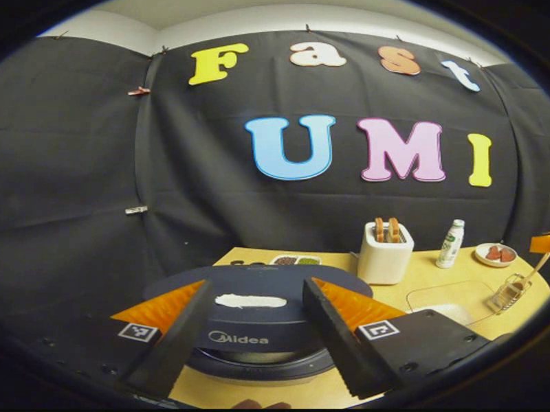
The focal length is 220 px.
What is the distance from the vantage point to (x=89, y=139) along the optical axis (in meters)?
0.606

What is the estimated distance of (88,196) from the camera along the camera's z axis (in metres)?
0.634

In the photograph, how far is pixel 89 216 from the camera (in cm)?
64.3

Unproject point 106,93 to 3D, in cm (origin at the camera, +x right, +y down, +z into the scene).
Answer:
(-72.2, -56.2, 62.4)

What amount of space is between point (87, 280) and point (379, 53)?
5.316 feet

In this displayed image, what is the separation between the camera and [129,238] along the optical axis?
840 mm

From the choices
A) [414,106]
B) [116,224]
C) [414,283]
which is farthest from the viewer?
[116,224]

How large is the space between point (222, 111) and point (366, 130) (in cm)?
57.1

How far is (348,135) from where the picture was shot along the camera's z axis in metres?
0.752

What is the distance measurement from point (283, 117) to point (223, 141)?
0.263m

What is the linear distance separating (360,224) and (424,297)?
0.426m

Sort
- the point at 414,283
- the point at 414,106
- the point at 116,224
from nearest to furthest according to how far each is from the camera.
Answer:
the point at 414,283 < the point at 414,106 < the point at 116,224

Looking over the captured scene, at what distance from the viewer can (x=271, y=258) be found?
0.876m

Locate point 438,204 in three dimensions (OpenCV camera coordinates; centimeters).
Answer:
(68.9, -0.1, 73.7)

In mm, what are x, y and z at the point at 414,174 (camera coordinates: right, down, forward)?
(554, -138, 736)

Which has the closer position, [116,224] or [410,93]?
[410,93]

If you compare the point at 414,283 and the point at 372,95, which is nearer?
the point at 414,283

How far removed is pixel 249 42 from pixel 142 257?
1.246 metres

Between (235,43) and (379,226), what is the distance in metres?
0.985

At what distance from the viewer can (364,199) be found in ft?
2.642

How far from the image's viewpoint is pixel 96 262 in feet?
2.169

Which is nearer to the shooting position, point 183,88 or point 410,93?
point 410,93

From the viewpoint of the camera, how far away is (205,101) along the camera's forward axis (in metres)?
0.791
